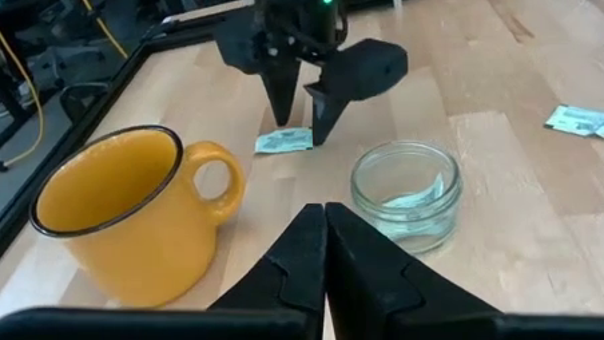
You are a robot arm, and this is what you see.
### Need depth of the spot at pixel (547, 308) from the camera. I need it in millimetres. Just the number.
265

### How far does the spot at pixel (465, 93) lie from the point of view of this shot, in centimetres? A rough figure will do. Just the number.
44

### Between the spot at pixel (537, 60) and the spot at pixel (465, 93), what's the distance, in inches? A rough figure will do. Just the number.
3

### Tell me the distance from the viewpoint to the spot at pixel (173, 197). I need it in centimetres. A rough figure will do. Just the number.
29

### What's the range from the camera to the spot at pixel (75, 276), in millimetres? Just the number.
369

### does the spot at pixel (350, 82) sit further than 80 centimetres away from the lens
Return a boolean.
false

